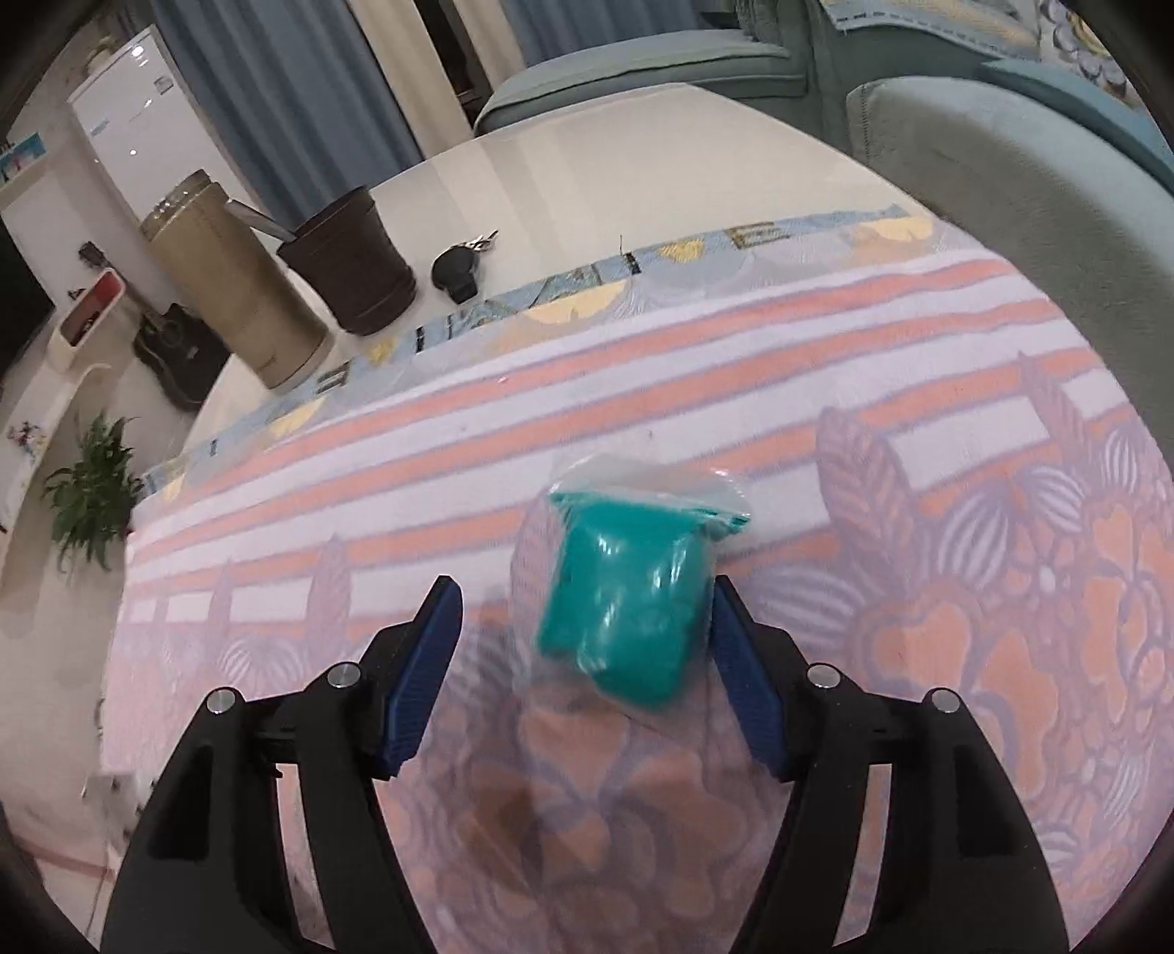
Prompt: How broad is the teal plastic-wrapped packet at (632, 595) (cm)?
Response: 4.0

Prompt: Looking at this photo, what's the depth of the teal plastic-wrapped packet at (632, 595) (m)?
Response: 0.100

